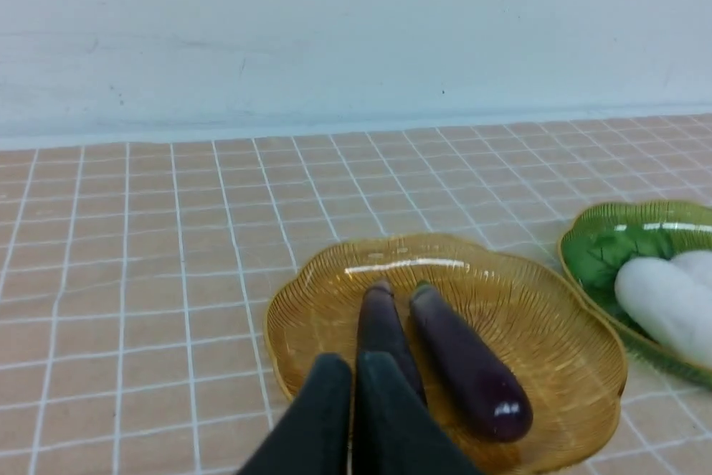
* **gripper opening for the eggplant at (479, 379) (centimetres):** 3.8
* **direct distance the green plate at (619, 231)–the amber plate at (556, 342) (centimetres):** 16.7
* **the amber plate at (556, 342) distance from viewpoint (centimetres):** 48.5
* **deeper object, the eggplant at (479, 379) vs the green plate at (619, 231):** green plate
